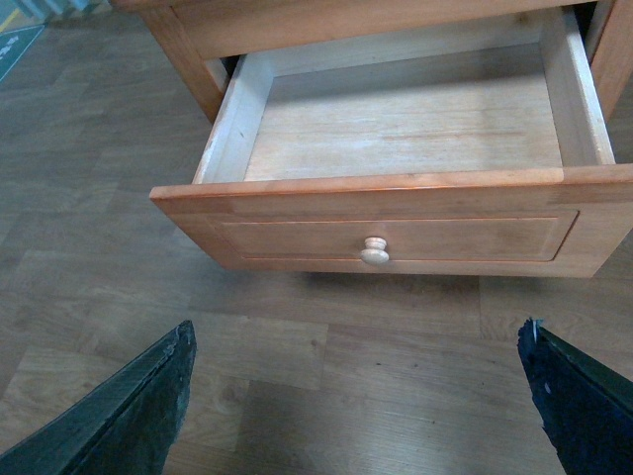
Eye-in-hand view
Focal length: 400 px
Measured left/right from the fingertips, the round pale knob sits 3.8 cm to the right.
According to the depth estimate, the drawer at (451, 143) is 41.3 cm from the camera.
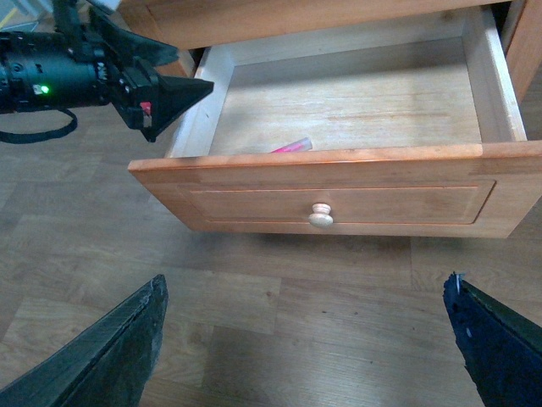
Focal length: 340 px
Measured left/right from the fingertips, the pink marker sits 3.1 cm to the right.
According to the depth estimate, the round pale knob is 33.5 cm from the camera.
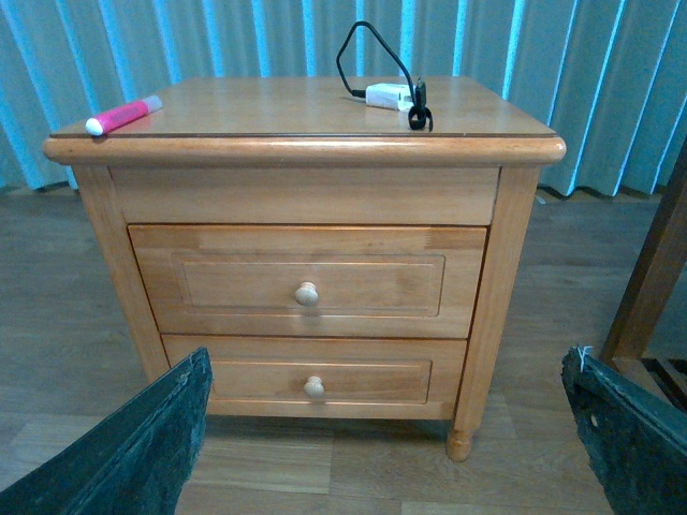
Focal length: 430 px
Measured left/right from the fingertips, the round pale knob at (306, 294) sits 4.9 cm to the left.
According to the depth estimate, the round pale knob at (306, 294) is 45.9 cm from the camera.
